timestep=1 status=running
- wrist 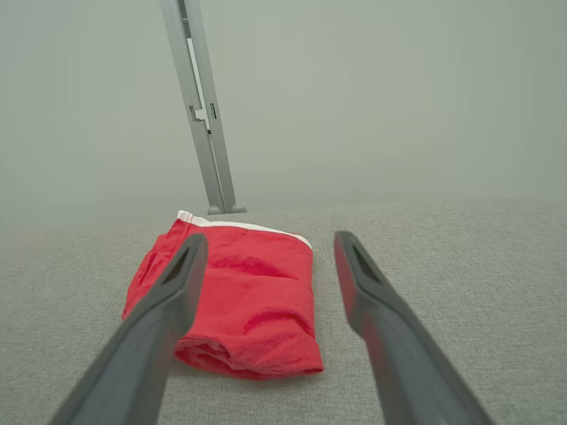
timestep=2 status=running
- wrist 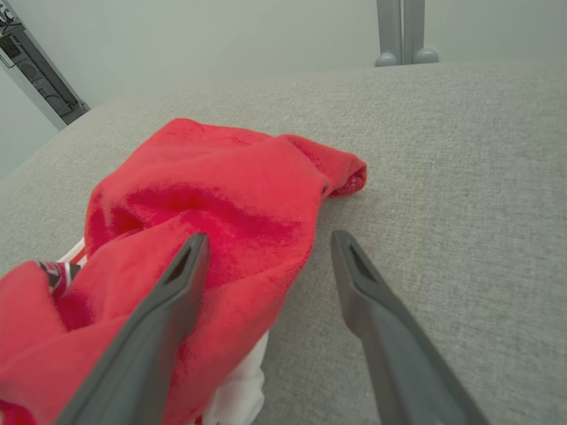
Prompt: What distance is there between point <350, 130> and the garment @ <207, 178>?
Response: 144 millimetres.

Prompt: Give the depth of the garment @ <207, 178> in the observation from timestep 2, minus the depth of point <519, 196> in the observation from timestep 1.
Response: -677 millimetres.

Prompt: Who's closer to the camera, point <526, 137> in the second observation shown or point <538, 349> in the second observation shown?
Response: Point <538, 349> in the second observation shown.

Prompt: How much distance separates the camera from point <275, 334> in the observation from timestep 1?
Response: 215 millimetres.

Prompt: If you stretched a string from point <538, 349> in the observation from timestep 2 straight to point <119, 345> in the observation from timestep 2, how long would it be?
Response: 140 millimetres.

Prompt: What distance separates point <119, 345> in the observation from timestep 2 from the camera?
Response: 65 millimetres.

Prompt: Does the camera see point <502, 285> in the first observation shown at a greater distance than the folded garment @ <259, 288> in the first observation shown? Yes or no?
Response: Yes.

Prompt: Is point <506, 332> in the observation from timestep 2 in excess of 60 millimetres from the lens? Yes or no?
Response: Yes.

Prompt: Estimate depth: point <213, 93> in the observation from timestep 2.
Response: 370 millimetres.

